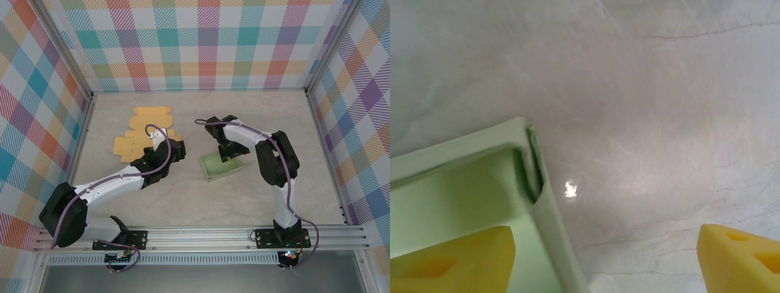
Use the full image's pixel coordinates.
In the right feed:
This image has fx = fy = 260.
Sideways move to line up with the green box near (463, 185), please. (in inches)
1.9 inches to the left
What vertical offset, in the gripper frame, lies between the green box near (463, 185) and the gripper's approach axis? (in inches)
0.8 inches up
